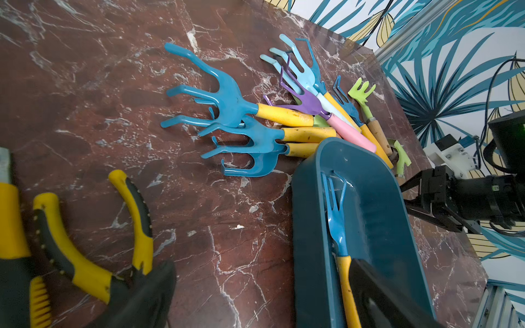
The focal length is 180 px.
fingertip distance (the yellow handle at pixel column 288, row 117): 8 in.
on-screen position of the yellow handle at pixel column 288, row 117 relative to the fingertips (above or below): Above.
